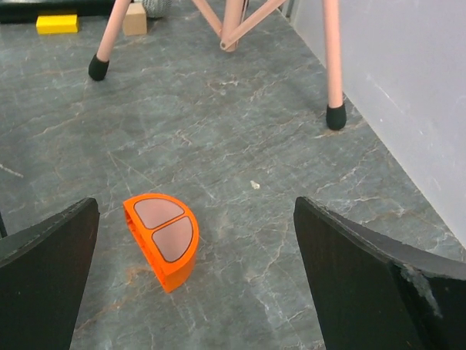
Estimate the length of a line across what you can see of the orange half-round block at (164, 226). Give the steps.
Real size: about 6.2 cm
Edge pixels: (146, 194), (190, 273)
Size in pixels = sqrt((190 - 146)^2 + (273 - 194)^2) = 90 px
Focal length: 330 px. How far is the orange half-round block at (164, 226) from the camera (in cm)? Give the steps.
Distance = focal length * real size / size in pixels = 330 * 6.2 / 90 = 22.7 cm
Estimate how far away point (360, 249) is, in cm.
9.0
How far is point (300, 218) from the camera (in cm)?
14.2
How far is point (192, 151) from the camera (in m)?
0.312
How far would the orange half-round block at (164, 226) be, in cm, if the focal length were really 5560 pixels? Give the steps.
Distance = focal length * real size / size in pixels = 5560 * 6.2 / 90 = 383.0 cm
